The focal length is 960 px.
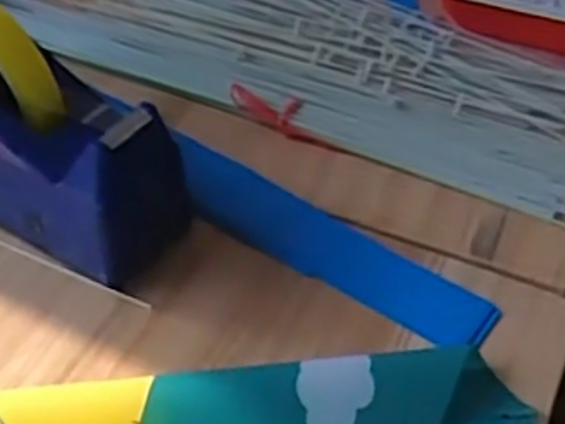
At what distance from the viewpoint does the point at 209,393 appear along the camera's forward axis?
0.496 meters

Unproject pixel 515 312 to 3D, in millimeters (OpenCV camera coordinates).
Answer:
(135, 59, 549)

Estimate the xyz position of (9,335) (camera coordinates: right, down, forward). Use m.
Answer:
(-0.145, 0.066, 0.541)

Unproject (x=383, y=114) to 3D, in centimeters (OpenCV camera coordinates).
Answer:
(6.9, -6.7, 66.0)

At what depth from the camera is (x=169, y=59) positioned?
2.273ft

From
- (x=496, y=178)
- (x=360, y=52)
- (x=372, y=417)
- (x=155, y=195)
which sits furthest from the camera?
(x=360, y=52)

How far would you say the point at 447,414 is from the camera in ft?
1.639

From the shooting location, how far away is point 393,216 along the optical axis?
602mm

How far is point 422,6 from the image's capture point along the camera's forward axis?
766 mm

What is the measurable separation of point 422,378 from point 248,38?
0.321 meters

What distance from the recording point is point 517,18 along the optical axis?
705mm

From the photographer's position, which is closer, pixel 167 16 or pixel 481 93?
pixel 481 93

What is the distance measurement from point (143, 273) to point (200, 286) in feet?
0.108

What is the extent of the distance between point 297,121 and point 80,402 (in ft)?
0.806

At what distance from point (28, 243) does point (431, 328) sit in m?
0.239

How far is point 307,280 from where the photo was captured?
0.564 m

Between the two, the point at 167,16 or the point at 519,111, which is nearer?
the point at 519,111

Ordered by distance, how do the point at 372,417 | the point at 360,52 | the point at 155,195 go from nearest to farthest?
the point at 372,417 < the point at 155,195 < the point at 360,52

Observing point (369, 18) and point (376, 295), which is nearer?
point (376, 295)

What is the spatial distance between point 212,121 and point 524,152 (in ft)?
0.696

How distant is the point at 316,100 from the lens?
67.6 cm

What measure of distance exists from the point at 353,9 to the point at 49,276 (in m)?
0.311

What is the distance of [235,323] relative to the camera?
55.4 cm
